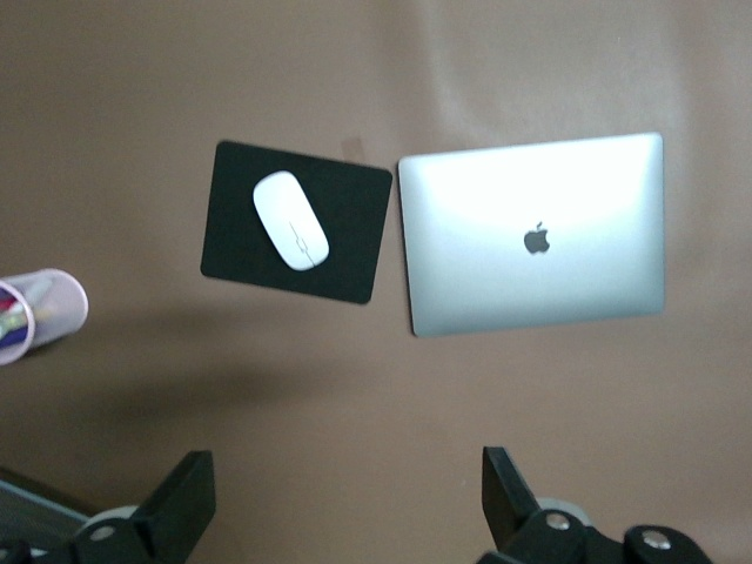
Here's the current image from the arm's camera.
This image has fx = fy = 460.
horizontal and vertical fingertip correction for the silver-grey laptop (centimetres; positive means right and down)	(+18, -9)
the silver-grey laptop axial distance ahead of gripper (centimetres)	37
